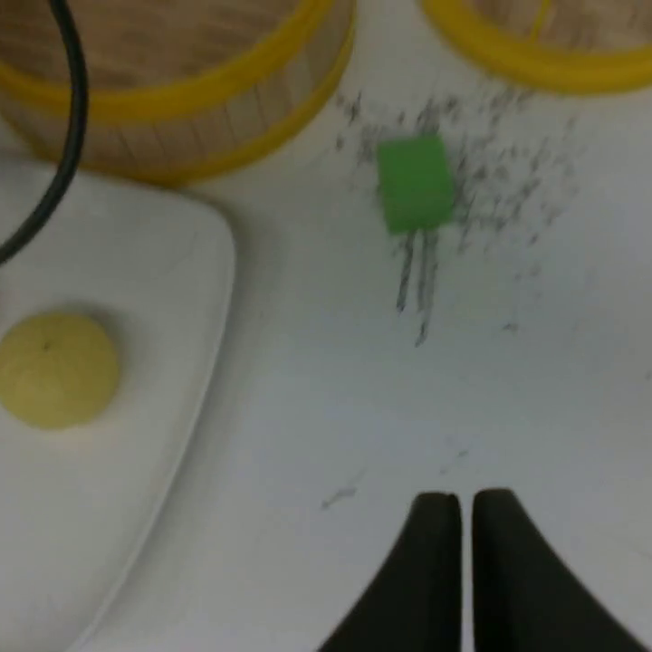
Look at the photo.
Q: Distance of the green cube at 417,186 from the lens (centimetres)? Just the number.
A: 40.9
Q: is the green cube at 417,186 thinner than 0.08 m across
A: Yes
